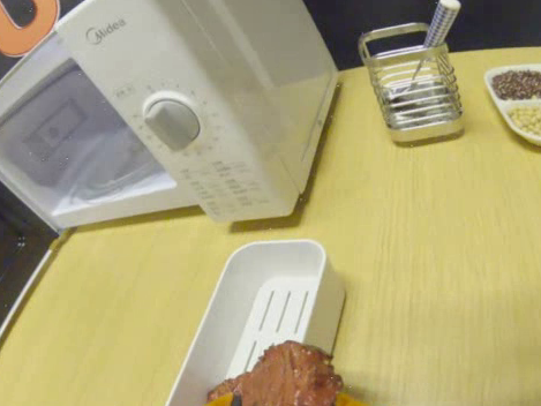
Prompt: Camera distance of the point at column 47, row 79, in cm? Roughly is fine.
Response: 29 centimeters.

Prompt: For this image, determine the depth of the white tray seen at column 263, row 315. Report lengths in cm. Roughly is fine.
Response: 24 centimeters.

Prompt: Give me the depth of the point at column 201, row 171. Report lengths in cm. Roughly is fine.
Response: 28 centimeters.

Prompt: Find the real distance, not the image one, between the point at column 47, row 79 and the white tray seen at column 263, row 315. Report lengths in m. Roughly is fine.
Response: 0.31 meters.

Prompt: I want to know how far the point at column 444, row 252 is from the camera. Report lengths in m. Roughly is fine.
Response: 0.25 meters.

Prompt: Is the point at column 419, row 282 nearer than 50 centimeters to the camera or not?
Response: Yes.

